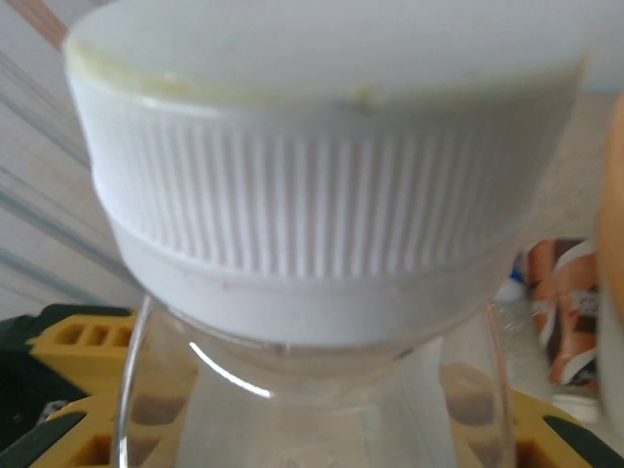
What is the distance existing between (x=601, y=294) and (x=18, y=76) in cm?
72.9

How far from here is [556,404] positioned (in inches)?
13.26

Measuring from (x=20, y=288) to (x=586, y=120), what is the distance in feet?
2.767

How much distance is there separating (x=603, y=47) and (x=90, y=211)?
2.540 feet

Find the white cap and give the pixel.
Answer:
[331,184]

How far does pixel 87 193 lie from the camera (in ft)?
2.026

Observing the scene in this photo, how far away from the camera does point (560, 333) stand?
1.120 feet

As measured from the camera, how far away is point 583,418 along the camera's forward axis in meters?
0.320

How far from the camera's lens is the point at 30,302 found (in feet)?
1.961

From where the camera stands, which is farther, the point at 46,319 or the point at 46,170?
the point at 46,170

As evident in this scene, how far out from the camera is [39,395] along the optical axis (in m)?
0.173

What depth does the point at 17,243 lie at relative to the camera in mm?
563

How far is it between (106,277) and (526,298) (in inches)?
25.52

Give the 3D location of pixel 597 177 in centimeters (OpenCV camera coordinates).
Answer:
(34.2, -6.4, 45.2)

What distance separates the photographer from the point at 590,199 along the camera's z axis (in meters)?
0.442

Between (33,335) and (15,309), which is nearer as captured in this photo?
(33,335)

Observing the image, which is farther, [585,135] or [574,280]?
[585,135]

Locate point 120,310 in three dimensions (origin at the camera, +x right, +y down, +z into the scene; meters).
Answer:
(-0.087, 0.036, 0.176)
